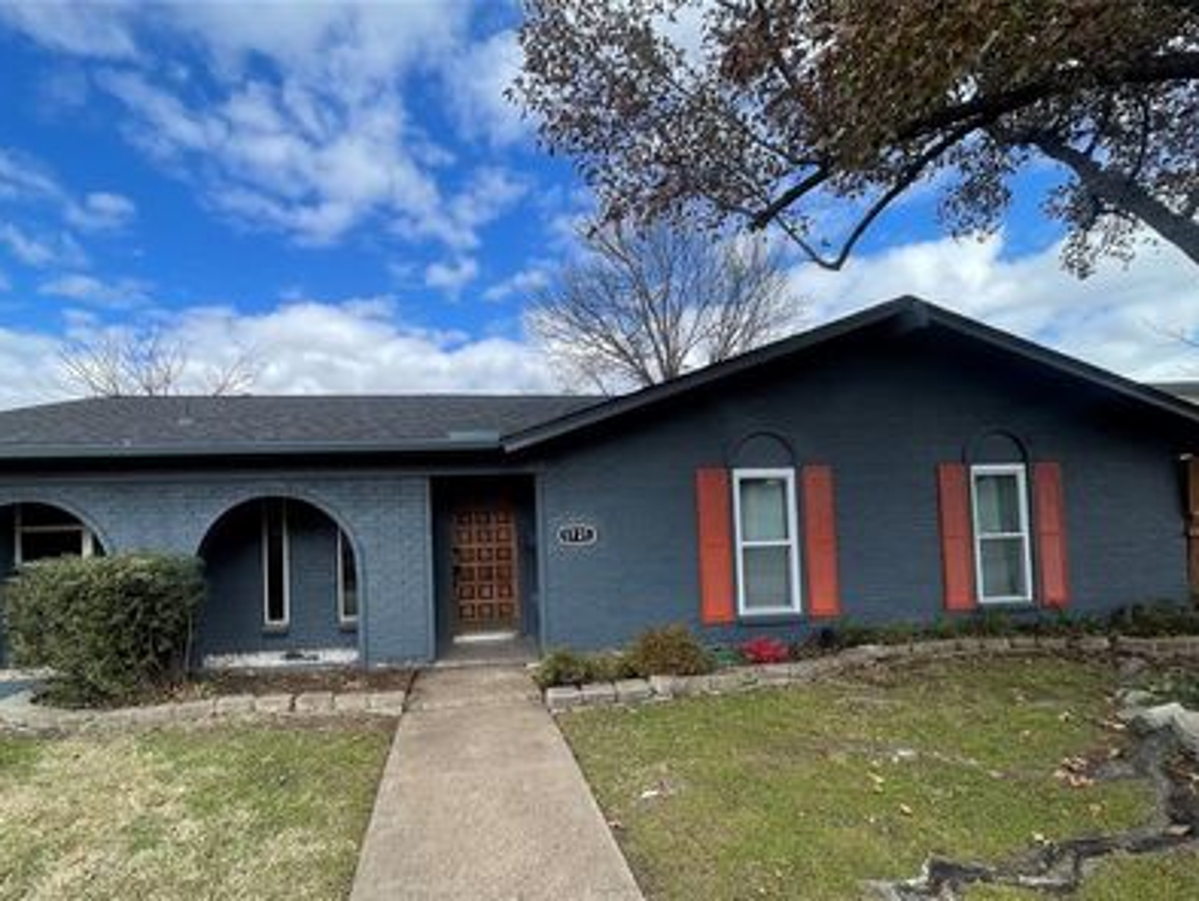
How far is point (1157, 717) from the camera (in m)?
5.93
